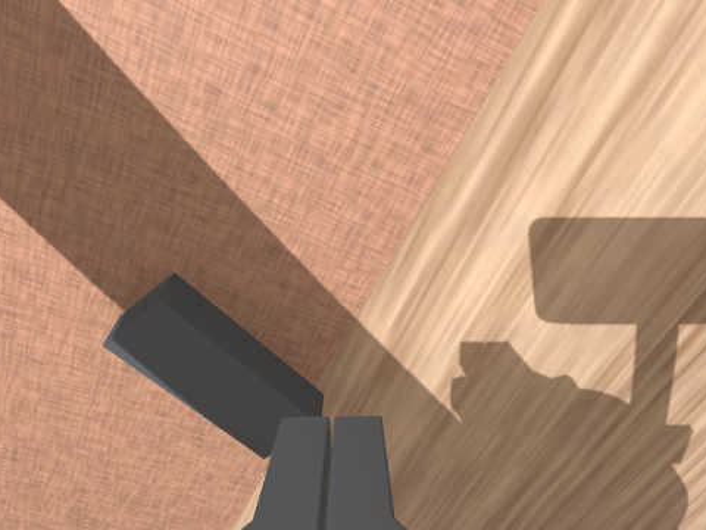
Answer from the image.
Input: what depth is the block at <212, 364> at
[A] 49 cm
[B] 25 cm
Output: [B] 25 cm
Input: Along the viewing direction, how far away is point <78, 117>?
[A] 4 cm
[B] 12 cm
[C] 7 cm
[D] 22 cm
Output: [D] 22 cm
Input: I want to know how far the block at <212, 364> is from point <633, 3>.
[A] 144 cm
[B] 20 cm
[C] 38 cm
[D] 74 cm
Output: [B] 20 cm
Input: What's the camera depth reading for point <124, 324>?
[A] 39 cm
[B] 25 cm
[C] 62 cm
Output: [B] 25 cm
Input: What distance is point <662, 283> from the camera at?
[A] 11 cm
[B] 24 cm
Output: [B] 24 cm
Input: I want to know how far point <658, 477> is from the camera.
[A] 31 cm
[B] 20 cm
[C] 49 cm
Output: [A] 31 cm
